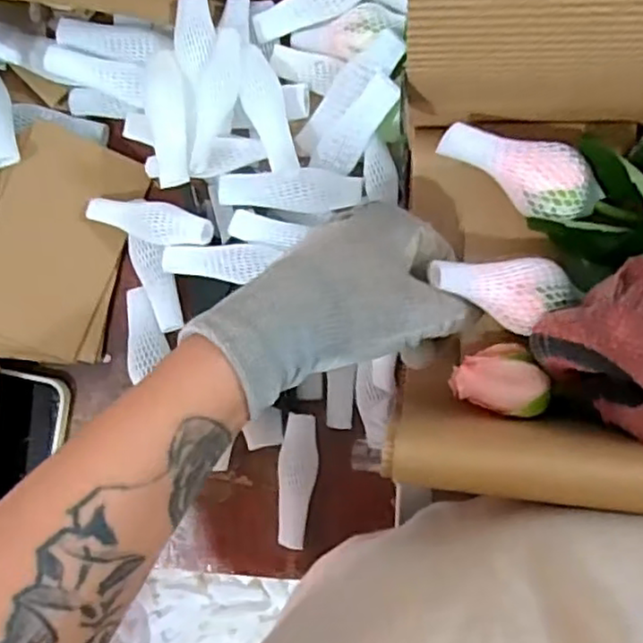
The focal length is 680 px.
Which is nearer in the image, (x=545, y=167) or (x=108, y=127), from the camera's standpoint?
(x=545, y=167)

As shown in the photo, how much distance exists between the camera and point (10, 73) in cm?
45.2

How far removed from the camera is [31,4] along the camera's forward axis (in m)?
0.428

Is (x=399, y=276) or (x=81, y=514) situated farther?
(x=399, y=276)

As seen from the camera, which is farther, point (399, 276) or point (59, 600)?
point (399, 276)

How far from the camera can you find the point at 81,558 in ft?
0.838

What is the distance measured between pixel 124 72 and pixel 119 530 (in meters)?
0.289

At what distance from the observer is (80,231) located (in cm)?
45.4

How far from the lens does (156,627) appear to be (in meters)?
1.162

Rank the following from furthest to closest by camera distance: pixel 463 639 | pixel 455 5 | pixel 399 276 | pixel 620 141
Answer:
pixel 620 141, pixel 399 276, pixel 455 5, pixel 463 639

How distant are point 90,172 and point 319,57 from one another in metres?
0.167

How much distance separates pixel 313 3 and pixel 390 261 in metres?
0.219

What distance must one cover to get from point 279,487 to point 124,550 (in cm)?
18.1

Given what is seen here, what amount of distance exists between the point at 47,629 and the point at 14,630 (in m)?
0.011

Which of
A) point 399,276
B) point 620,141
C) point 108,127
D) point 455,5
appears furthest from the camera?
point 108,127

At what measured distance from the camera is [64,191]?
450 mm

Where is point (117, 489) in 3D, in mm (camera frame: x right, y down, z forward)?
(-77, 64, 259)

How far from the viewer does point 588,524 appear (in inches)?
10.63

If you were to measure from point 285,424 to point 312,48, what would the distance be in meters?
0.240

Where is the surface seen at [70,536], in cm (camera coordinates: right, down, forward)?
(-9.3, 8.0, 25.5)

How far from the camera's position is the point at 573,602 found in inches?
8.75

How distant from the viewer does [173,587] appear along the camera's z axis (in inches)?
46.44

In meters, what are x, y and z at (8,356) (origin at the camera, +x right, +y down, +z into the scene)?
(-0.205, 0.023, 0.449)
